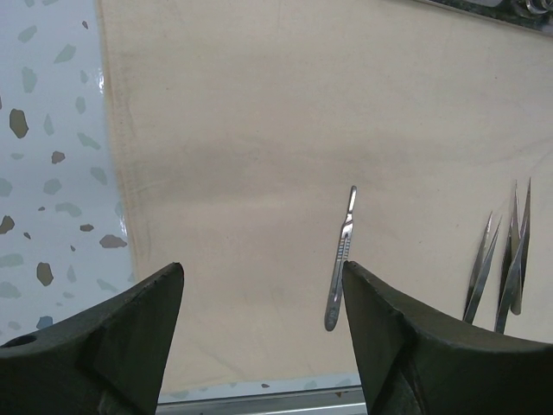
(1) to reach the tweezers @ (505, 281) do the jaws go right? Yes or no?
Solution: yes
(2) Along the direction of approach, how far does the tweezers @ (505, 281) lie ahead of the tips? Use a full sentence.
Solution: The forward distance from the fingertips along the gripper's pointing direction to the tweezers @ (505, 281) is 8.1 cm.
